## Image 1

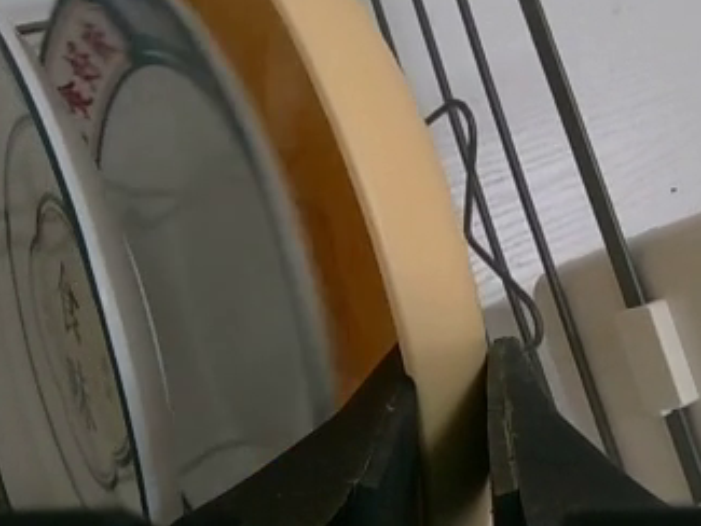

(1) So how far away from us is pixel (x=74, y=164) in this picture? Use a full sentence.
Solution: From the viewpoint of this photo, pixel (x=74, y=164) is 5.6 in away.
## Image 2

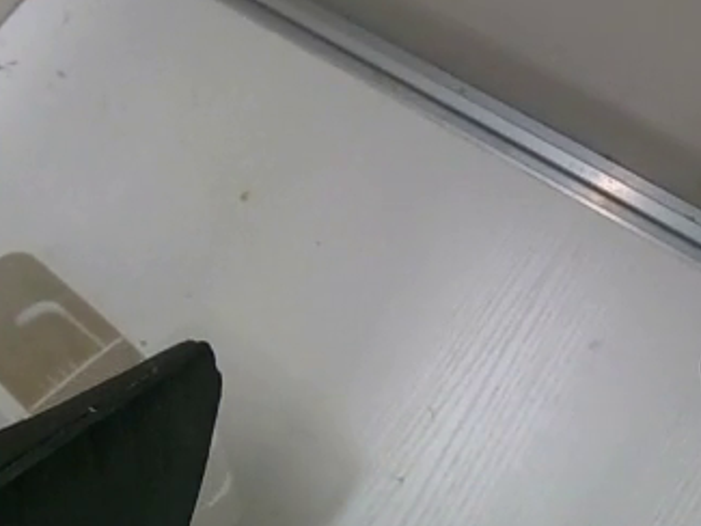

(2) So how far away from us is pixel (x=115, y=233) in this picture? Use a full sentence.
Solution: The distance between the camera and pixel (x=115, y=233) comes out to 20.5 in.
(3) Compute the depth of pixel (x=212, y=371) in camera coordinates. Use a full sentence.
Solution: Judging by eye, pixel (x=212, y=371) is 6.1 in from the camera.
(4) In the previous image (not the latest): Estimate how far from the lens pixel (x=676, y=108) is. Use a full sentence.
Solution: The depth of pixel (x=676, y=108) is 14.2 in.
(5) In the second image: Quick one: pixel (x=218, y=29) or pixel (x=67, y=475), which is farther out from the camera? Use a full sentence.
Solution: Comparing how far pixel (x=67, y=475) and pixel (x=218, y=29) are from the camera, the farther is pixel (x=218, y=29).
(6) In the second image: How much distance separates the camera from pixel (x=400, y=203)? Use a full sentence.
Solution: The distance between the lens and pixel (x=400, y=203) is 19.1 in.
